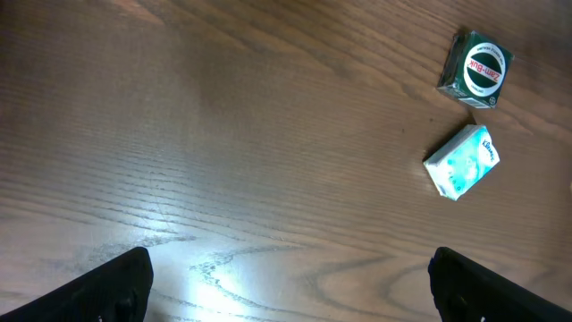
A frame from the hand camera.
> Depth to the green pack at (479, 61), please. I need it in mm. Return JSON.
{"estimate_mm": 304}
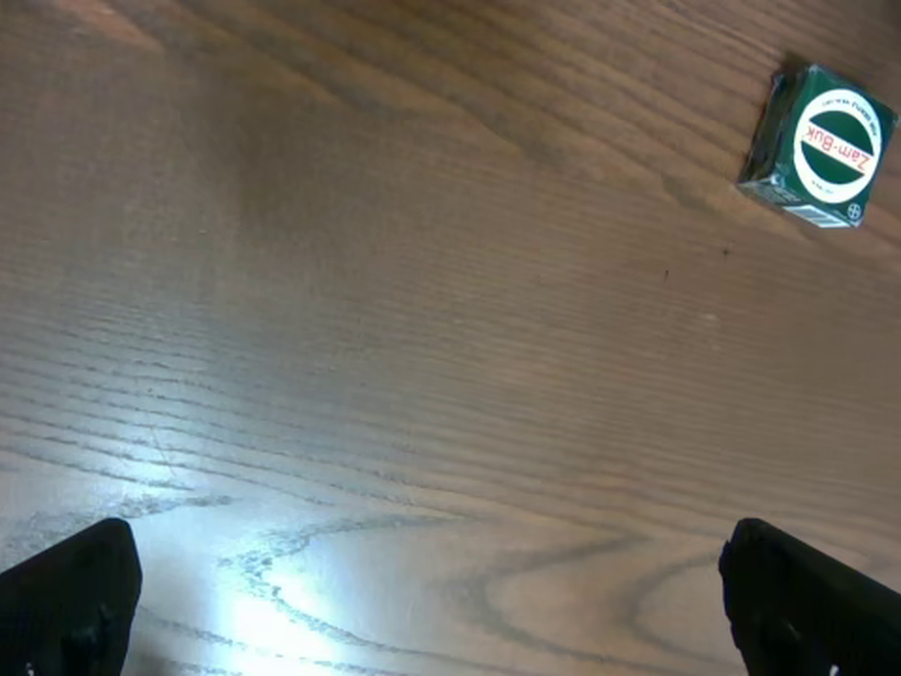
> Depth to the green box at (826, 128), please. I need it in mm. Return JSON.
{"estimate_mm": 306}
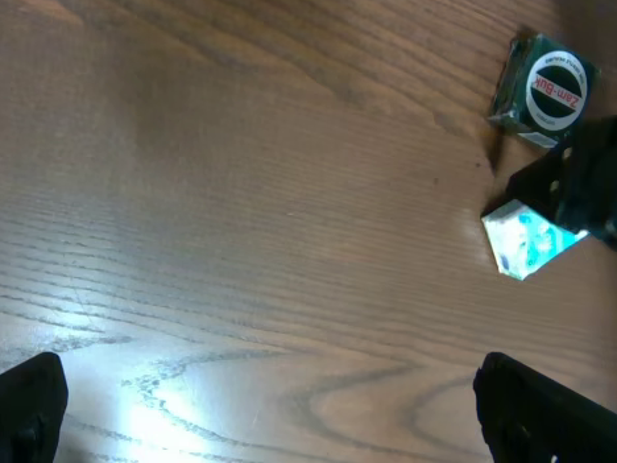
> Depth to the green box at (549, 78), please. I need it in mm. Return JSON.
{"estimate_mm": 307}
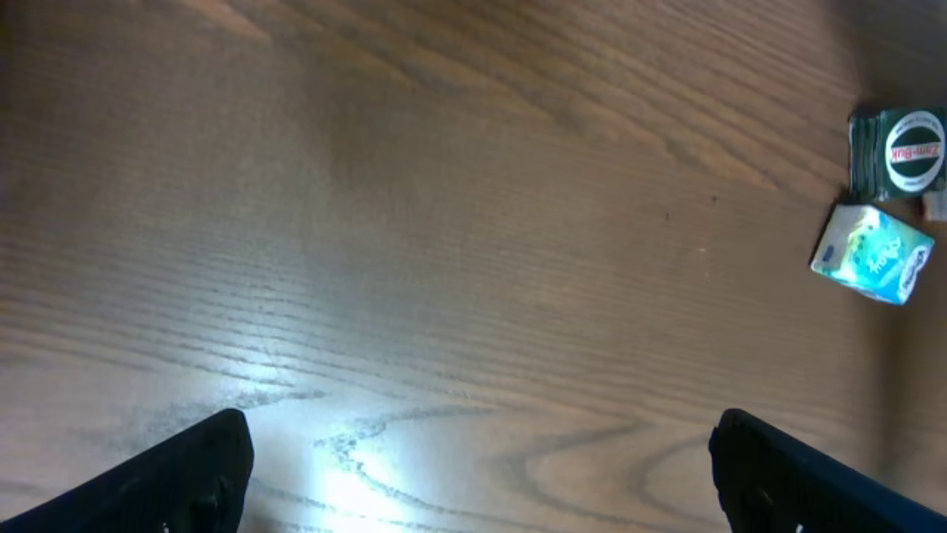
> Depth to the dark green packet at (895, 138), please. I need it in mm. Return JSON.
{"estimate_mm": 339}
